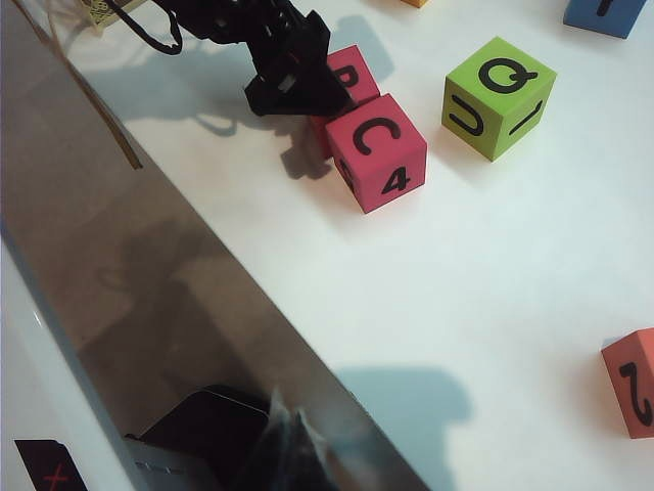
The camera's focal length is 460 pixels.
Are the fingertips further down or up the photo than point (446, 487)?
up
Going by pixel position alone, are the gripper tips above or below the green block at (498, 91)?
below
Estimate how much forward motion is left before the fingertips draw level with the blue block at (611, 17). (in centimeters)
34.1 cm
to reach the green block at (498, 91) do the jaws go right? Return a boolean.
true
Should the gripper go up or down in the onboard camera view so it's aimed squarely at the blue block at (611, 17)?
up
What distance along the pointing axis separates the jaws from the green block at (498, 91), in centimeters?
25.4 cm
